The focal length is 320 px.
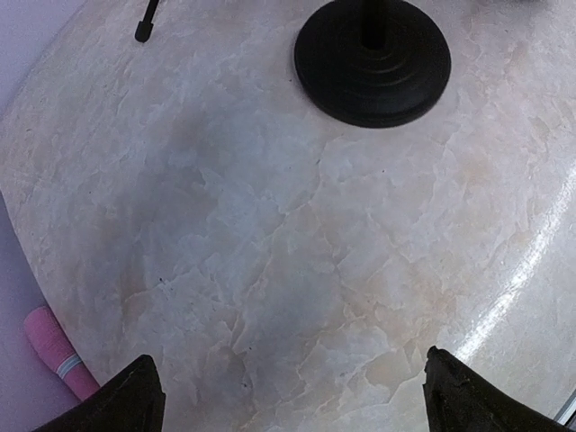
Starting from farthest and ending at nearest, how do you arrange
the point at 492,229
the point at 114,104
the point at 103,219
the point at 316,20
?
1. the point at 114,104
2. the point at 103,219
3. the point at 316,20
4. the point at 492,229

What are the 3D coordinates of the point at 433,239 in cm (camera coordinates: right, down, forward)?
(8.9, 1.4, 18.2)

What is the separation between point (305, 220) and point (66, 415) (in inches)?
6.62

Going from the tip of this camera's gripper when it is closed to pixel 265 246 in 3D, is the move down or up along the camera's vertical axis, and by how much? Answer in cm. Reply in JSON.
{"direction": "up", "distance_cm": 3.2}

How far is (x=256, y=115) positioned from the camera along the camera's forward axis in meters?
0.224

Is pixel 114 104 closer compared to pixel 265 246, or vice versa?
pixel 265 246

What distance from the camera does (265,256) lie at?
0.667ft

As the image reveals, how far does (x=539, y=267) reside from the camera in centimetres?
16.1

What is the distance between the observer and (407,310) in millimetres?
178

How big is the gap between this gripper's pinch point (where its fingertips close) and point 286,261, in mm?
108

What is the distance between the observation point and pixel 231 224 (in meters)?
0.212

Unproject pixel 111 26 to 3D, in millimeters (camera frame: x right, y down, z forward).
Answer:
(-215, -230, 295)

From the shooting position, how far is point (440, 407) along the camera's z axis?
0.264 feet

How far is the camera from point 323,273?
0.635 ft

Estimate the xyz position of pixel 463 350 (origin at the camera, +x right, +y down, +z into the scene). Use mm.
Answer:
(108, 83, 165)

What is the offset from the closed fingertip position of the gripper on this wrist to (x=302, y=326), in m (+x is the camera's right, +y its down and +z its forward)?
(0.007, 0.017, 0.096)

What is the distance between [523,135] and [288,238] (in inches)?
7.17

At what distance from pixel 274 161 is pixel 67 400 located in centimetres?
28.2

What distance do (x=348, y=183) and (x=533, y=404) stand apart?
204 millimetres

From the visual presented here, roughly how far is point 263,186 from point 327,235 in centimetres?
5.4

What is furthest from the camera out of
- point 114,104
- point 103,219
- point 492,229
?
point 114,104

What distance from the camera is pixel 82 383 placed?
21.6cm

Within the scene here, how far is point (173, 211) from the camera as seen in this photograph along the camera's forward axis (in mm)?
224

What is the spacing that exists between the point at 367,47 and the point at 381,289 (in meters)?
0.164

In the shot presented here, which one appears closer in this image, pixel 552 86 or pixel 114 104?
pixel 552 86

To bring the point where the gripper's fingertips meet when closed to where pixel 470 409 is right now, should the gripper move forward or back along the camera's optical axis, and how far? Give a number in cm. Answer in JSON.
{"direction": "back", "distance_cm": 3.1}

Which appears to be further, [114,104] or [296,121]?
[114,104]
